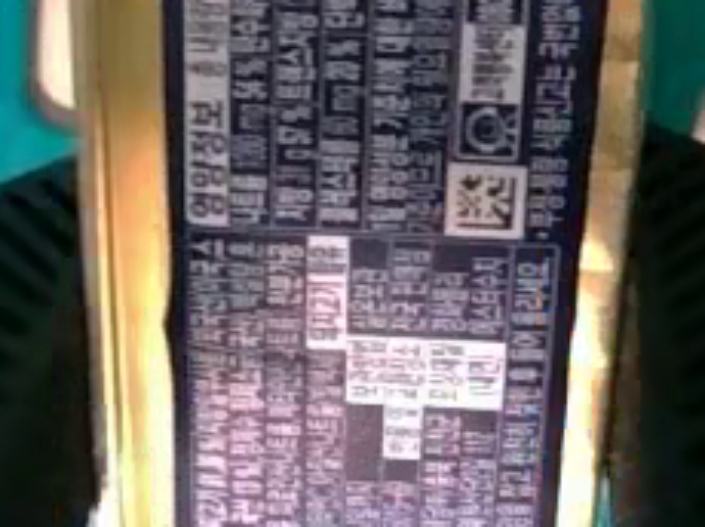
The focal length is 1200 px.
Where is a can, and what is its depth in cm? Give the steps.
Pixel: (366, 219)
Opposite edges: (81, 205), (629, 205)
Apparent span = 629 - 81 = 548 px
Real span: about 4.9 cm
Depth = focal length * real span / apparent span = 1200 * 4.9 / 548 = 10.7 cm
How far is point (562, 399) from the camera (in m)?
0.11
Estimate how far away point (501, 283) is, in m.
0.11
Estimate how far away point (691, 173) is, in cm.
12.3
